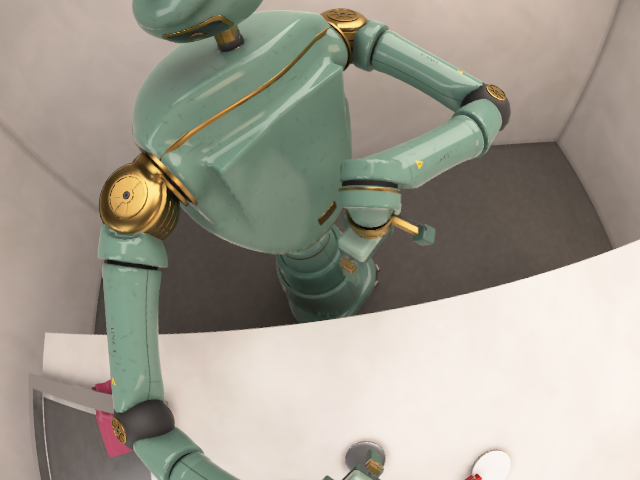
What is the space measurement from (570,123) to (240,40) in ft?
8.240

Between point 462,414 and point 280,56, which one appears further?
point 462,414

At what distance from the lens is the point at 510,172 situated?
5.646ft

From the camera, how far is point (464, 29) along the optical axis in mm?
1046

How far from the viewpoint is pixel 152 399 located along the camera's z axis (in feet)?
1.001

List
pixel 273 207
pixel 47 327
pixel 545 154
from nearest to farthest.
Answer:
pixel 273 207 < pixel 47 327 < pixel 545 154

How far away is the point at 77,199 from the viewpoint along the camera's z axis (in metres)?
1.729

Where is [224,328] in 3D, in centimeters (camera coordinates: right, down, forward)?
(-56.4, 52.3, 157.9)

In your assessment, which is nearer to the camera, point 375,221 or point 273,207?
point 375,221

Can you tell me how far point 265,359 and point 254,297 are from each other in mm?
1005

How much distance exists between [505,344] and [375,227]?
508 mm

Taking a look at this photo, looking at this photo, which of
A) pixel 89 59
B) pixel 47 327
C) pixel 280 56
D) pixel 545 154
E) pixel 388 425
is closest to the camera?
pixel 280 56

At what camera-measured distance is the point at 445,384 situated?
22.33 inches

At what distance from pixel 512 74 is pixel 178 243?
2.506m

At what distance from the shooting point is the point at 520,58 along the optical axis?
1.152m

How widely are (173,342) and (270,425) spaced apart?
1.191ft

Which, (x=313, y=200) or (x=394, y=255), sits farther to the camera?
(x=394, y=255)

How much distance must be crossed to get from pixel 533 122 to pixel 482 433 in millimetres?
2125

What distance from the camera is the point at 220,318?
1611 mm

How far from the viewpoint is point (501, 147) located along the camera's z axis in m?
1.827

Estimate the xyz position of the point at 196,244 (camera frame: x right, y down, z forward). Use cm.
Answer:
(-86.0, 3.1, 187.4)

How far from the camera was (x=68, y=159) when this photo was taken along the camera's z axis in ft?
4.647

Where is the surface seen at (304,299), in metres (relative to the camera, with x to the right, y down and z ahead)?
(-0.058, 0.222, 1.054)
